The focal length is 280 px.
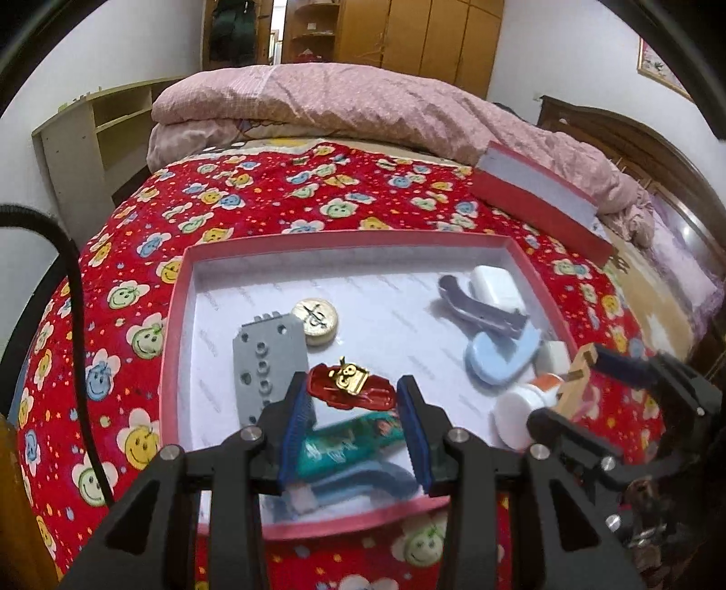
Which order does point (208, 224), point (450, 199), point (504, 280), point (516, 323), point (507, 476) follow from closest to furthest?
1. point (507, 476)
2. point (516, 323)
3. point (504, 280)
4. point (208, 224)
5. point (450, 199)

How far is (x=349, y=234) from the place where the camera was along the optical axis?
0.640ft

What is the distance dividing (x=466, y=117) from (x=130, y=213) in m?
0.783

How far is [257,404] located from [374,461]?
66 millimetres

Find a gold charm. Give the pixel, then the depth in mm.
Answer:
[350, 386], 109 mm

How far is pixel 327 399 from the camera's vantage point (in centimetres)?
10.8

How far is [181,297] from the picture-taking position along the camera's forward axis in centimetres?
15.2

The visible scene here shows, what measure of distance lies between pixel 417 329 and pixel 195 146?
0.667 m

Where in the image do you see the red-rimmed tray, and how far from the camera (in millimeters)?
[175,327], 138 millimeters

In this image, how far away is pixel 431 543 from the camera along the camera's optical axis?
112mm

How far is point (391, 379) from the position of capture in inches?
6.59

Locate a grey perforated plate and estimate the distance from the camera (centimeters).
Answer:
[268, 363], 13.6 centimeters

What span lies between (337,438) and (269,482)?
0.206 ft

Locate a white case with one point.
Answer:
(495, 286)

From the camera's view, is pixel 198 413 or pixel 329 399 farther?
pixel 198 413

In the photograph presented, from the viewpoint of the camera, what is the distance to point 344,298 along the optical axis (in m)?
0.197

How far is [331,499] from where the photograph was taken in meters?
0.120

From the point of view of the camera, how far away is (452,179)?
16.72 inches

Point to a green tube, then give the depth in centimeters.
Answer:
[350,443], 12.4 centimeters

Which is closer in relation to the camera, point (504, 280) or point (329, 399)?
point (329, 399)

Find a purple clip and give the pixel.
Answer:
(481,309)

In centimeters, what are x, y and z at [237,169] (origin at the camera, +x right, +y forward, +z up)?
(-17.3, 35.9, 21.5)

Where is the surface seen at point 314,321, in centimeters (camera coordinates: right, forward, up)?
(-2.3, 16.9, -0.6)
